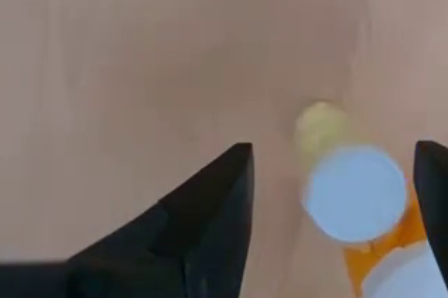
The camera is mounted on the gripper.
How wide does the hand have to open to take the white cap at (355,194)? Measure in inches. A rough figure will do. Maybe 1 in.
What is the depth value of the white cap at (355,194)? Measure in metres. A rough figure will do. About 0.12 m from the camera.
